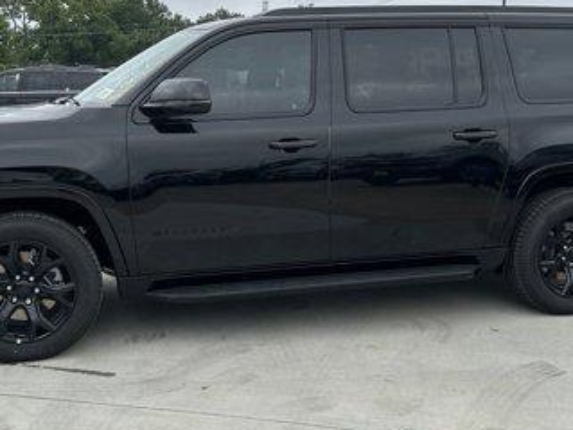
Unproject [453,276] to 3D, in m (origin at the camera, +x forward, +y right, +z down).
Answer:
(5.37, 1.02, 0.37)

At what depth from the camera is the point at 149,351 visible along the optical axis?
499cm

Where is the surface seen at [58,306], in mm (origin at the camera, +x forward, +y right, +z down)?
(4841, -1258, 506)

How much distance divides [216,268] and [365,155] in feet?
3.53

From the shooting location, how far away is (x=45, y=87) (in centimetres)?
2386

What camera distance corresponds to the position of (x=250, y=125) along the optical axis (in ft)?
16.2

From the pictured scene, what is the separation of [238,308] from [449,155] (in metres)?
1.74

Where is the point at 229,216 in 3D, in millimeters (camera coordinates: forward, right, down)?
(4914, -321, 10)

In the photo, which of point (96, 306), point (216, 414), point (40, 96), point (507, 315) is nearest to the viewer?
point (216, 414)

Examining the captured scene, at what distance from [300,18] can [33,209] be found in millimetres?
1882

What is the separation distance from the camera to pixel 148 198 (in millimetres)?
4801

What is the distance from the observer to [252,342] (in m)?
5.14

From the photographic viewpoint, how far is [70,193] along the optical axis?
4.72 meters

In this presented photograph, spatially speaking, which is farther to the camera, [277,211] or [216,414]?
[277,211]

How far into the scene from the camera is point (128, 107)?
485cm

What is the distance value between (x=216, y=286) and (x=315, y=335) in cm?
70

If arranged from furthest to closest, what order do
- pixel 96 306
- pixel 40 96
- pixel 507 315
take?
1. pixel 40 96
2. pixel 507 315
3. pixel 96 306

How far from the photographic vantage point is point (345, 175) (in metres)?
5.07

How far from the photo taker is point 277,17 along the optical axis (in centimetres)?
513

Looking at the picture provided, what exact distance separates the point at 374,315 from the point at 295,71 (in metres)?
1.67

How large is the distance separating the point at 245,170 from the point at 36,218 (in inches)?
45.6

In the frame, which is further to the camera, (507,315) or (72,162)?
(507,315)

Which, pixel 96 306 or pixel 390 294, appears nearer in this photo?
pixel 96 306
